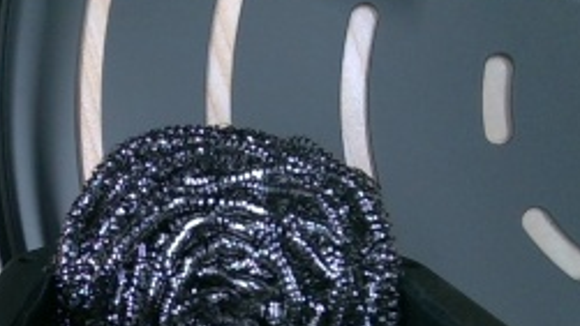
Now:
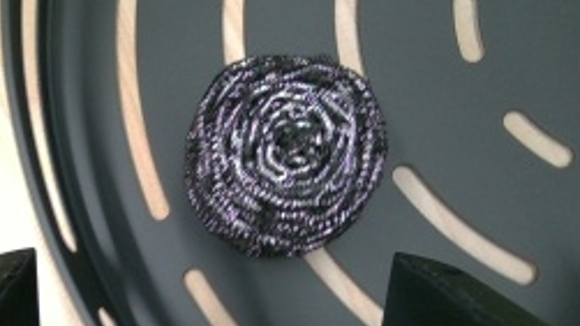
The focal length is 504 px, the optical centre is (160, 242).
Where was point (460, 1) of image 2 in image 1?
[493, 66]
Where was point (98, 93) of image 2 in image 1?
[53, 136]
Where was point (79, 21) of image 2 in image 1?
[36, 44]
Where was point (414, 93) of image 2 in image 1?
[423, 174]
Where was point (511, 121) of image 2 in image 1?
[531, 219]
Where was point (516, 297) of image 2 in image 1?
out of view
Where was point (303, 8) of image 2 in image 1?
[306, 54]
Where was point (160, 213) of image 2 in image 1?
hidden
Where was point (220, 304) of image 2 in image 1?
out of view
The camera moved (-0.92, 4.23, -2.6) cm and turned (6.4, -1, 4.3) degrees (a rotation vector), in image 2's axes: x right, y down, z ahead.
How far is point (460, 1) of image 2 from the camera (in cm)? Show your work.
In image 1: (493, 66)
Lens distortion: small
Without the rotation = (493, 66) rotated by (-6.4, 1, -4.3) degrees = (482, 102)
Shift in y = 102 − 1 = 101 px
Pixels from centre = 102 − 242 = -140 px
Depth = (focal length × move down − pixels from centre × move ahead) / shift = (504 × 4.23 − (-140) × (-2.6)) / 101 = (2131.92 − 364) / 101 = 1767.92 / 101 = 17.5 cm
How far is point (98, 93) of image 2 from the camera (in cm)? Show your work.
In image 1: (53, 136)
Lens distortion: small
Without the rotation = (53, 136) rotated by (-6.4, 1, -4.3) degrees = (58, 202)
Shift in y = 202 − 93 = 109 px
Pixels from centre = 202 − 242 = -40 px
Depth = (focal length × move down − pixels from centre × move ahead) / shift = (504 × 4.23 − (-40) × (-2.6)) / 109 = (2131.92 − 104) / 109 = 2027.92 / 109 = 18.6 cm
